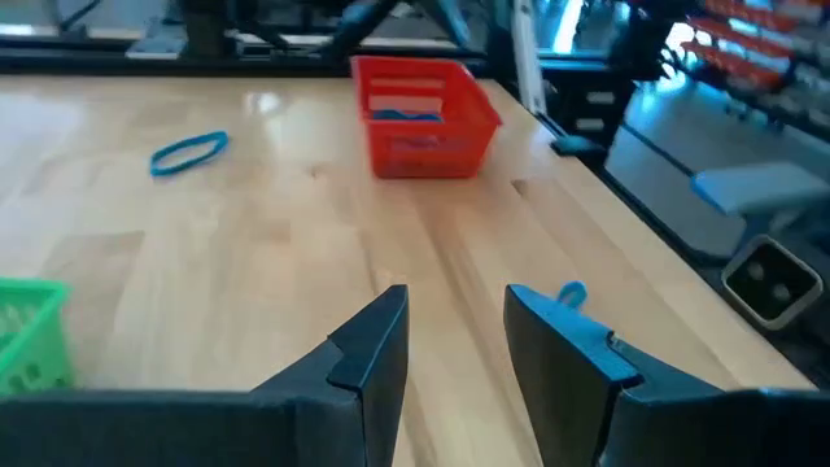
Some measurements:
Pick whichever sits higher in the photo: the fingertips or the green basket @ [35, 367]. The fingertips.
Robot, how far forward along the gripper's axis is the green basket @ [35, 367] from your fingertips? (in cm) 3 cm.
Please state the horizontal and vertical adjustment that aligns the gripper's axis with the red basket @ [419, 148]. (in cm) Left 1 cm / up 1 cm.
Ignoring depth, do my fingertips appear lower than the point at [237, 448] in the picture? No.
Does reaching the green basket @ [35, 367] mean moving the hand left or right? Left.
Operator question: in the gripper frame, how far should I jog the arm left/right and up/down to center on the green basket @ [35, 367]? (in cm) Left 15 cm / down 4 cm.
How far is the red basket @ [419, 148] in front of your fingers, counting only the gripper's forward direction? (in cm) 24 cm.
